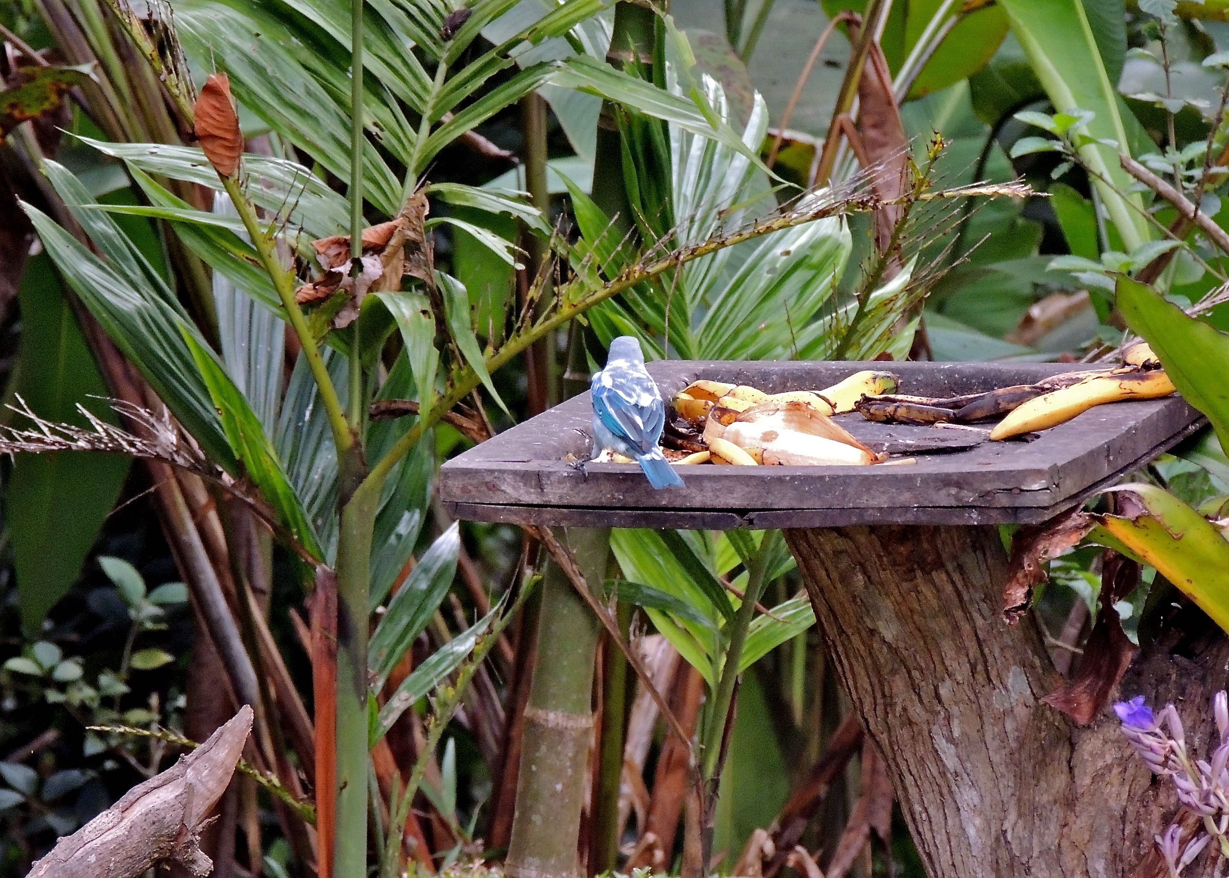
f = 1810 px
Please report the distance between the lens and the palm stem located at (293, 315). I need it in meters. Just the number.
1.7

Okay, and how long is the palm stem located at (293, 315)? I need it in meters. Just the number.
0.3

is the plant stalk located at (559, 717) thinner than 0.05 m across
no

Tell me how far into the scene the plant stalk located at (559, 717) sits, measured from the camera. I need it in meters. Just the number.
2.0

